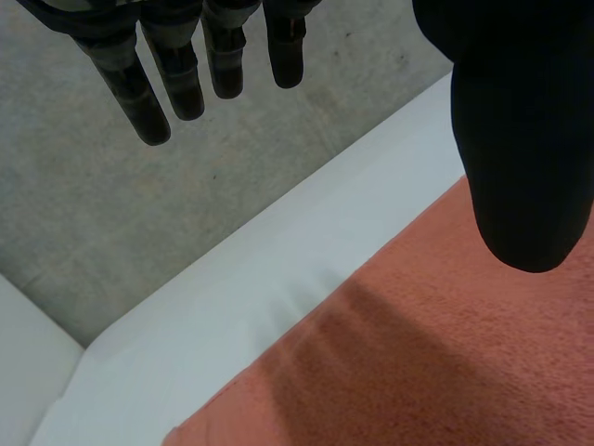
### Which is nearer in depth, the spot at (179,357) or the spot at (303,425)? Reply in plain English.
That would be the spot at (303,425).

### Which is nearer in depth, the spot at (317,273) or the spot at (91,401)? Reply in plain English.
That would be the spot at (317,273).

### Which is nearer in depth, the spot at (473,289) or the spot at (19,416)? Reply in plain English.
That would be the spot at (473,289).

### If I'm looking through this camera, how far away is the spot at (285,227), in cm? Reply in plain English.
Looks like 51.4 centimetres.

